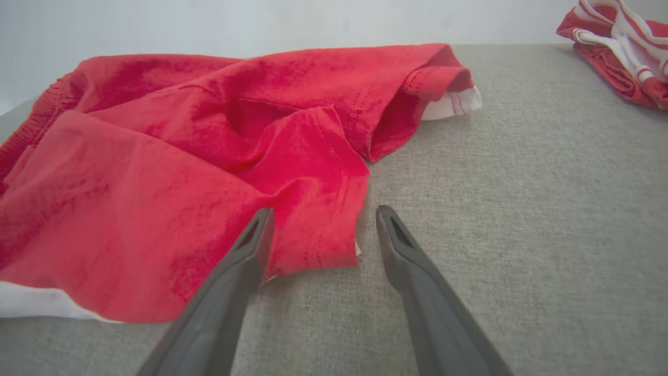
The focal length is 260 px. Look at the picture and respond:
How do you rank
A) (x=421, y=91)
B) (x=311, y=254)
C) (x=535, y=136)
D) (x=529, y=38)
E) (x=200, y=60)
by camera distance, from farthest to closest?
1. (x=529, y=38)
2. (x=200, y=60)
3. (x=535, y=136)
4. (x=421, y=91)
5. (x=311, y=254)

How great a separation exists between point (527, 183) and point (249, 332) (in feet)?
0.54

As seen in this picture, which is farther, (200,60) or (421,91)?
(200,60)

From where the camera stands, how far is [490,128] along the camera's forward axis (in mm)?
173

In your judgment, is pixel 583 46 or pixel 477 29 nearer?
pixel 583 46

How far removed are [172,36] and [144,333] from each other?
64.6 centimetres

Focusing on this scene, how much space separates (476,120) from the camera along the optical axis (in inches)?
7.06

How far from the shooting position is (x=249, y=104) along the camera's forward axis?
6.21 inches

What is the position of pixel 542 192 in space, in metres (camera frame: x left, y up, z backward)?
(-0.113, 0.007, -0.135)

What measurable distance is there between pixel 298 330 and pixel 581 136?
0.21 metres

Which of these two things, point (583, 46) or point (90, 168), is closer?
point (90, 168)

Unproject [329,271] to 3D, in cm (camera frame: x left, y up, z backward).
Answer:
(0.2, -3.1, -12.3)

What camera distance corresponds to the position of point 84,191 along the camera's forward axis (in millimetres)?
141

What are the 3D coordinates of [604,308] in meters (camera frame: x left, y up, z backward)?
(-0.111, -0.042, -0.098)

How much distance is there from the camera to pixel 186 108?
0.488ft

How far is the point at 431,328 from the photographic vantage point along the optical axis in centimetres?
6.4

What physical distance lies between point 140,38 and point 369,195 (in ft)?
2.31

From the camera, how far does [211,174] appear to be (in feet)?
0.45

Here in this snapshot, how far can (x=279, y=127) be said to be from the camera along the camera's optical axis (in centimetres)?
15.4

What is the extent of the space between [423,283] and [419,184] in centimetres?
8.6

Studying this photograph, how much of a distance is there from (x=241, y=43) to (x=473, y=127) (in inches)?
20.76

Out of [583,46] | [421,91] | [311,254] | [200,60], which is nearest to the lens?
[311,254]

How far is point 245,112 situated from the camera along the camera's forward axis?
16.2cm
